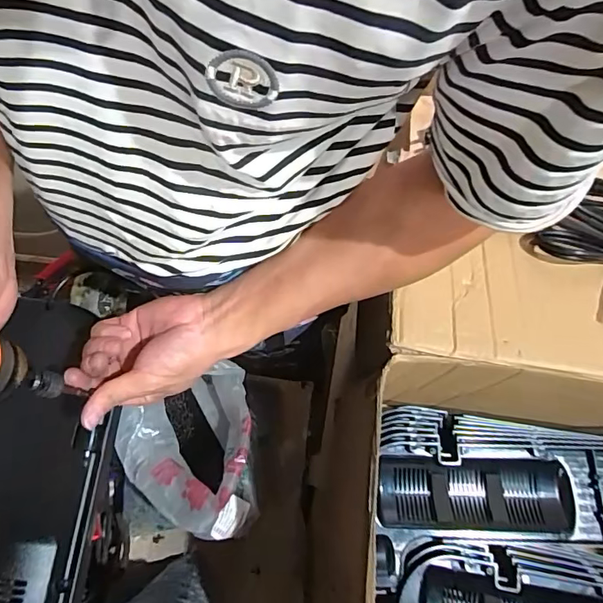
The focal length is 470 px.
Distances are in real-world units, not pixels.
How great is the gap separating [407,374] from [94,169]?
0.386 m

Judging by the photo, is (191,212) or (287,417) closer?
(191,212)

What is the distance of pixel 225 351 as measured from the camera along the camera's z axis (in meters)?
0.389

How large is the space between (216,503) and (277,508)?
23.6 centimetres

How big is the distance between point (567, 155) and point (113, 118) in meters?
0.230

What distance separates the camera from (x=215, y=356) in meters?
0.387

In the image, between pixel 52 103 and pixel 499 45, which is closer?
pixel 499 45

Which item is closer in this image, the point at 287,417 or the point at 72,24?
the point at 72,24

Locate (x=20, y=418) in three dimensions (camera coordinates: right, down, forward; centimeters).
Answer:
(-27.7, 11.4, 43.6)

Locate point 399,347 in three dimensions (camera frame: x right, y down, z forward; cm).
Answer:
(9.4, 4.5, 49.0)

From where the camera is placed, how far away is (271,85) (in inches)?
7.78

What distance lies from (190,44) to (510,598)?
2.327ft

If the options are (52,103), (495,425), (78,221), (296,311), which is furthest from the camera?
(495,425)

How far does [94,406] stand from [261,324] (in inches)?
5.78

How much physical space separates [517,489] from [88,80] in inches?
27.46

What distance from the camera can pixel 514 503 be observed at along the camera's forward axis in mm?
668

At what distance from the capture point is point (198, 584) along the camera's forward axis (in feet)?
2.152

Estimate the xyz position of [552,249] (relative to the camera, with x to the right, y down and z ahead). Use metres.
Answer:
(0.274, -0.061, 0.559)

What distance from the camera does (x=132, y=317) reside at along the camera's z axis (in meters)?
0.402

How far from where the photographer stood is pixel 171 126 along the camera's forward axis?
25.4 cm

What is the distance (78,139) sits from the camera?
0.265 m

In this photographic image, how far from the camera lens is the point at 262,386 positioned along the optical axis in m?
0.791

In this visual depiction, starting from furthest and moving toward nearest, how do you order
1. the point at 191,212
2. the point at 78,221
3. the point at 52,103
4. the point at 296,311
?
the point at 296,311 → the point at 78,221 → the point at 191,212 → the point at 52,103
